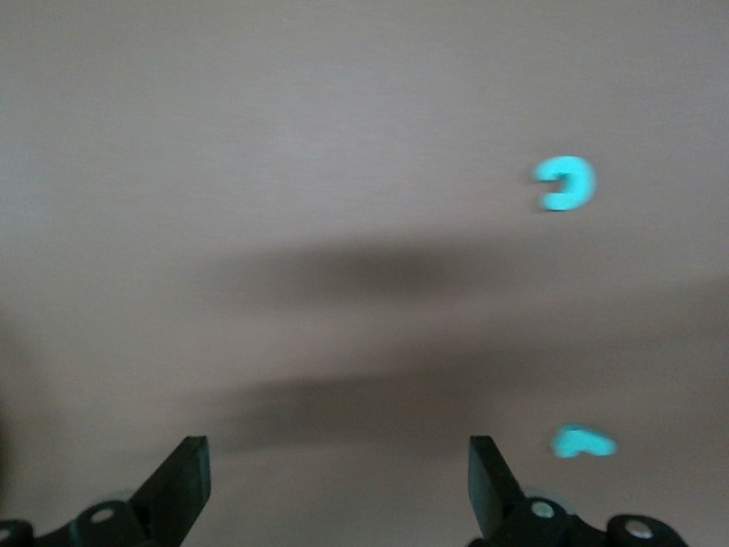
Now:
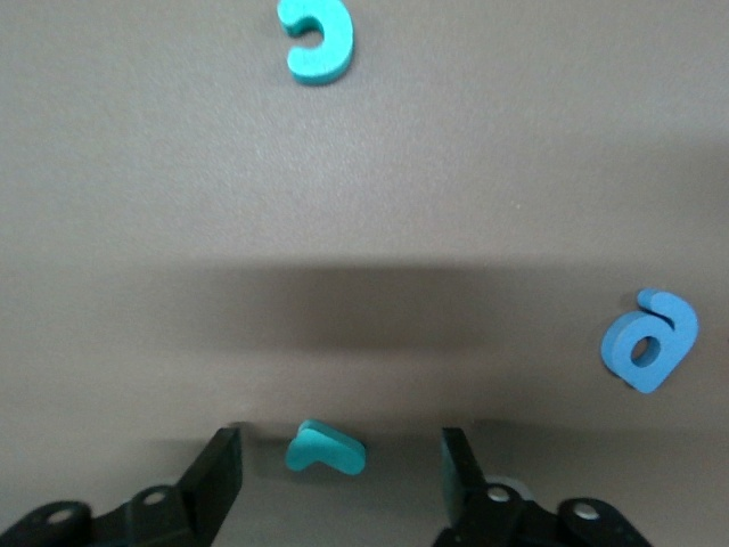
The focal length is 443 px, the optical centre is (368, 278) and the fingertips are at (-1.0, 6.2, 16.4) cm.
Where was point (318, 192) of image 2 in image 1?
[555, 276]
